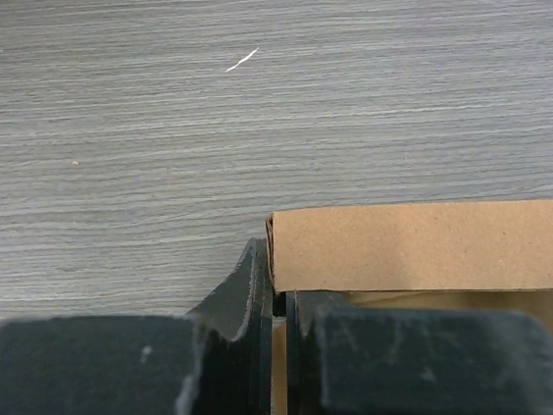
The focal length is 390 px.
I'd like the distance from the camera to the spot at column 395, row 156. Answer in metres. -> About 0.203 m
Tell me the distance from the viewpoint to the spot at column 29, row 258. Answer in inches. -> About 7.7 in
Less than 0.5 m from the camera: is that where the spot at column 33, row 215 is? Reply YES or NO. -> YES
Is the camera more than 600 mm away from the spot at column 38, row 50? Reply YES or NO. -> NO
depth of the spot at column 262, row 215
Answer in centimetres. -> About 19.6 cm
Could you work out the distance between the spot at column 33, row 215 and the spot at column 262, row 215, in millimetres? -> About 121 mm
